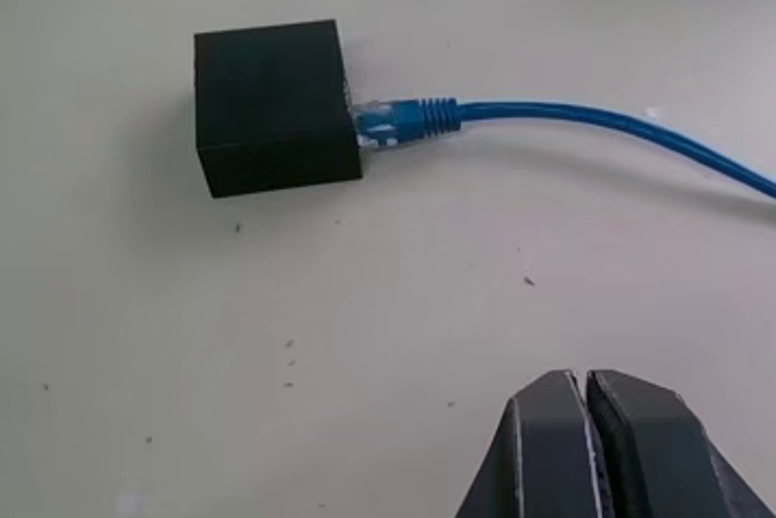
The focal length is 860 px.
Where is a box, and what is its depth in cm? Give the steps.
Position in the image: (274, 107)
Endpoints: (196, 117), (349, 97)
Span in pixels = √((349 − 196)² + (117 − 97)²) = 154 px
Actual span ≈ 4.1 cm
Distance from the camera = focal length × actual span ÷ span in pixels = 860 × 4.1 ÷ 154 = 22.9 cm
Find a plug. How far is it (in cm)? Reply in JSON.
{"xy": [398, 118], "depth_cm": 24.2}
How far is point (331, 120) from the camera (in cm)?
23.0
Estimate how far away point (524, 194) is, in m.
0.231
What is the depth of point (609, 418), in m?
0.081
